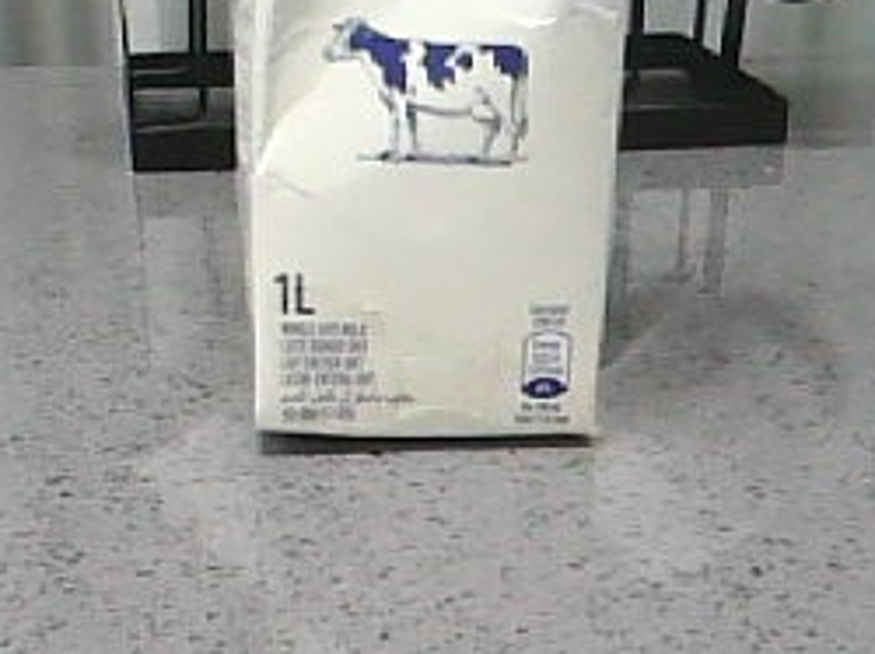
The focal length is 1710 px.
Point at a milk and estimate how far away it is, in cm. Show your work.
Location: (425, 162)
Edges: (236, 127), (617, 127)
Size in the image = 617 - 236 = 381 px
True size ≈ 7.4 cm
Depth = focal length * true size / size in the image = 1710 * 7.4 / 381 = 33.2 cm
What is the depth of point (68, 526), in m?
0.333
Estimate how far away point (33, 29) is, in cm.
73.2
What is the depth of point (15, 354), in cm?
41.8
